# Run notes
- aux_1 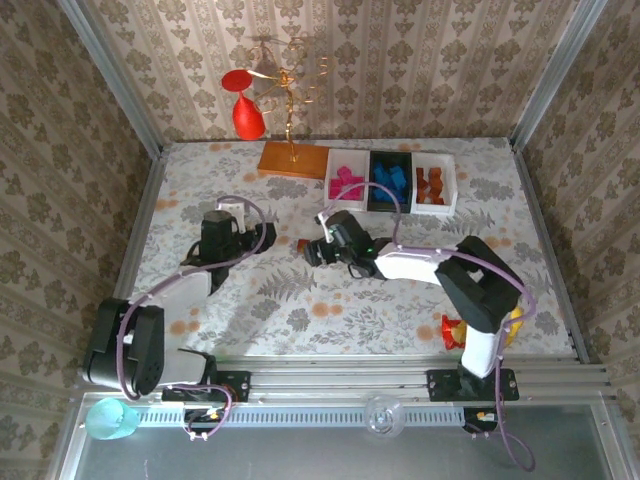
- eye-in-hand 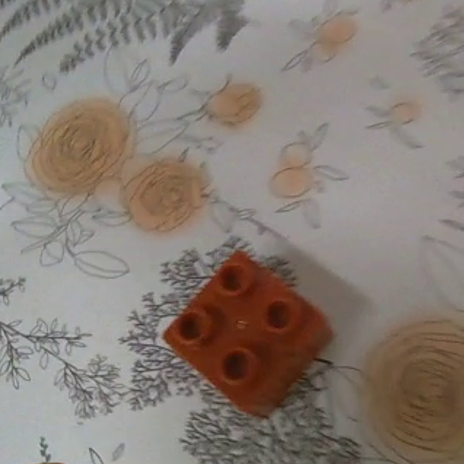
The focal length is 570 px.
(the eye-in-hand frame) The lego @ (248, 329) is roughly 3cm across.
